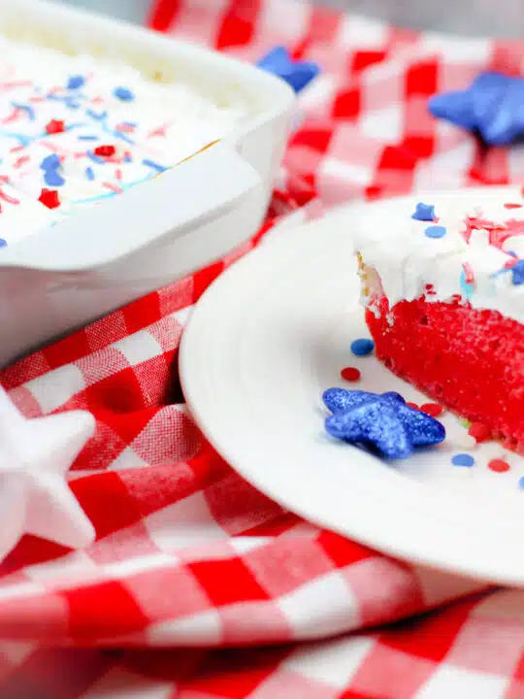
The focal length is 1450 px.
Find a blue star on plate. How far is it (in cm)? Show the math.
Location: (379, 421)
Opposite edges: (325, 404), (443, 439)
Apparent span = sqrt((443 - 325)^2 + (439 - 404)^2) = 123 px
Actual span: about 3.9 cm
Depth = focal length * actual span / apparent span = 1450 * 3.9 / 123 = 46.0 cm
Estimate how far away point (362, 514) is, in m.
0.429
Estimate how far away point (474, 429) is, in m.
0.479
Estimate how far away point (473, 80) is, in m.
0.670
